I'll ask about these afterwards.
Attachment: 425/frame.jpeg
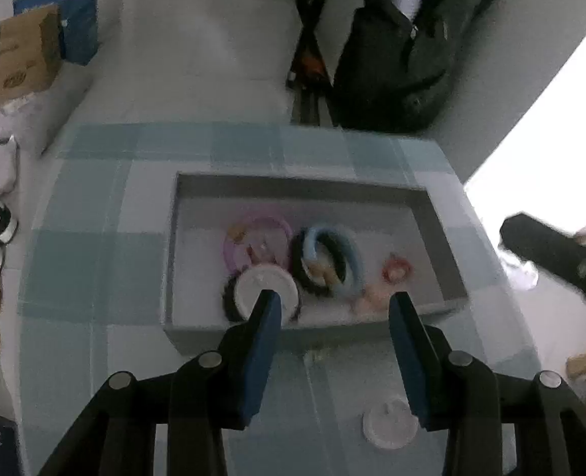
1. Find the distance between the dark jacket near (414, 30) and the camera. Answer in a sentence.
It's roughly 379 mm from the lens.
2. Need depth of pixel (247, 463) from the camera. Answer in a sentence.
I'd estimate 153 mm.
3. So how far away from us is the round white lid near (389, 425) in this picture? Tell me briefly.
Roughly 181 mm from the viewpoint.
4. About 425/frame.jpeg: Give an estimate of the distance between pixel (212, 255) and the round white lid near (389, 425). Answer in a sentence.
I'd say 174 mm.
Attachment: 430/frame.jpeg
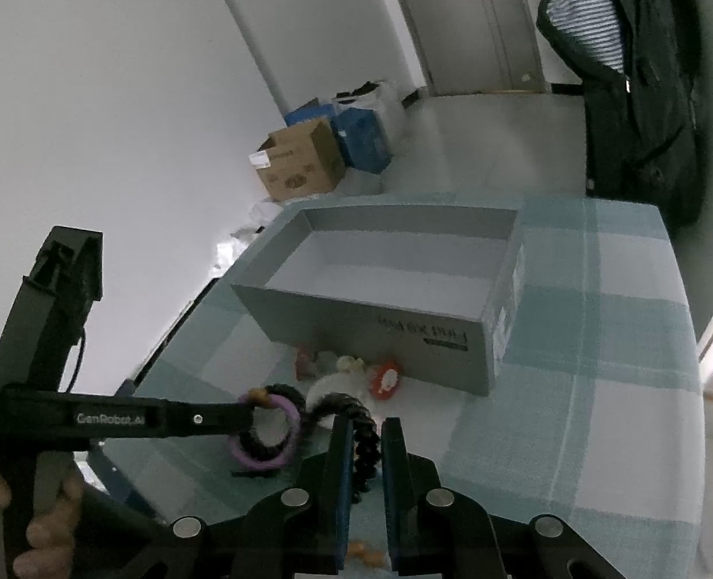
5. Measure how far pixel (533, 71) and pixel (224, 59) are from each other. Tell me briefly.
Looks like 1890 mm.
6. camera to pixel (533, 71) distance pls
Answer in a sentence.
Its depth is about 1802 mm.
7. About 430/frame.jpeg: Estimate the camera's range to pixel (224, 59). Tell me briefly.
About 1044 mm.
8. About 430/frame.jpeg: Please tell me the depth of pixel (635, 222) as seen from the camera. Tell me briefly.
237 mm from the camera.
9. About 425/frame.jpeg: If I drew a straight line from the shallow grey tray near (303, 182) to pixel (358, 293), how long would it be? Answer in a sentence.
I get 90 mm.
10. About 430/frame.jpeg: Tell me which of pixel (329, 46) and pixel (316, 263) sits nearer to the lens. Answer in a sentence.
The closer one is pixel (316, 263).
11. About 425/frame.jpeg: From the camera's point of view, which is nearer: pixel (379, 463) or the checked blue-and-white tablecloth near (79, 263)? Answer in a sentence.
The closer one is pixel (379, 463).
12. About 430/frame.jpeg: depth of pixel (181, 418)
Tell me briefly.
Somewhere near 157 mm.
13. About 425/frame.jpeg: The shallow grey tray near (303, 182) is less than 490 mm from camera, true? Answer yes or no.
yes
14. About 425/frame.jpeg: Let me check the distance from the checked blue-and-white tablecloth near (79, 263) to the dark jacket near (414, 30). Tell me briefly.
Somewhere around 517 mm.
